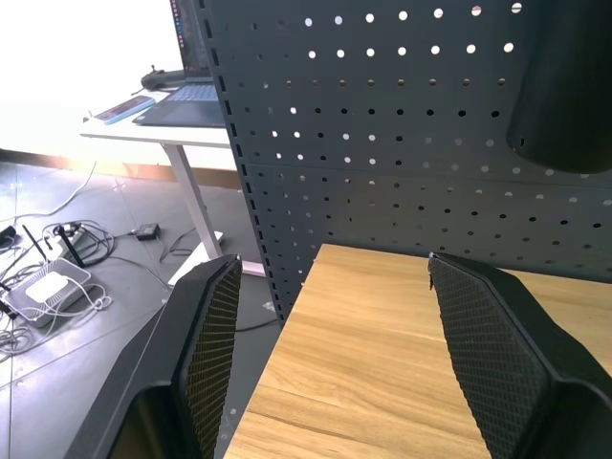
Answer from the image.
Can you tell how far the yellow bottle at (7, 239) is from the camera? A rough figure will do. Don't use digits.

Yellow bottle not visible.

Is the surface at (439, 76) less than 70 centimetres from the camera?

Yes.

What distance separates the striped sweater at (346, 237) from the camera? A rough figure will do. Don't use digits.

Not found.

